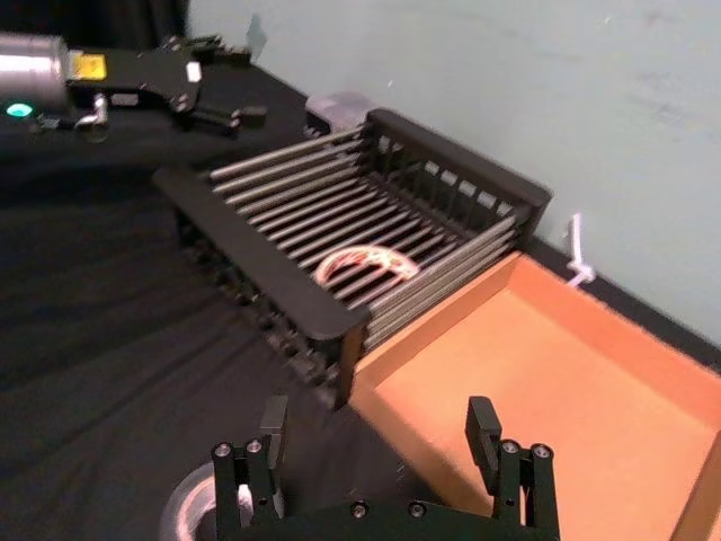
Distance, point [187, 506] to point [532, 246] (mm)?
Between point [187, 506] and point [532, 246], the distance is 394 mm.

I wonder if point [292, 85] is further away from the camera than point [418, 71]. Return a boolean.
true

Distance of point [532, 246] from camera < 240 mm? Return a boolean.
false

Which of these is closer to the viewer: point [181, 352] or point [187, 506]?
For point [181, 352] versus point [187, 506], closer to the camera is point [187, 506].

Work out how far point [414, 335] is from the camera's viewpoint. Measure in mm.
Measured from the camera, point [414, 335] is 318 mm away.

